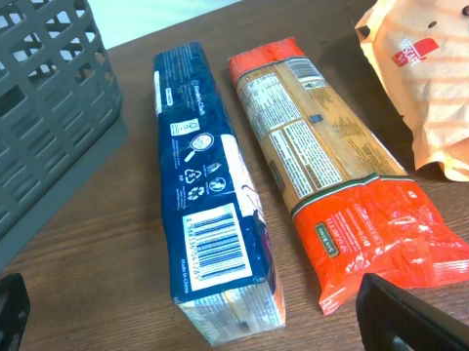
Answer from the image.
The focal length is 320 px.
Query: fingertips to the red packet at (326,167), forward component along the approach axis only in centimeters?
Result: That'd be 14.4 cm.
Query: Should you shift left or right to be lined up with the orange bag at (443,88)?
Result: I'm going with right.
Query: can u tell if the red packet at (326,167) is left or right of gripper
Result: Right, as far as I can tell.
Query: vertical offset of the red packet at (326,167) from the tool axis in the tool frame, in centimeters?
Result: For the arm to point straight at the red packet at (326,167), its up/down shift in the gripper frame is 2.1 cm down.
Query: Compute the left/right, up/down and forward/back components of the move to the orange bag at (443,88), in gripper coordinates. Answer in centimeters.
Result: The hand-frame displacement from the fingertips to the orange bag at (443,88) is 17.2 cm to the right, 3.5 cm up and 15.4 cm forward.
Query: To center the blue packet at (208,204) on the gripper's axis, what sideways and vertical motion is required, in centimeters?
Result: Move the gripper 0.7 cm to the right and 2.2 cm down.
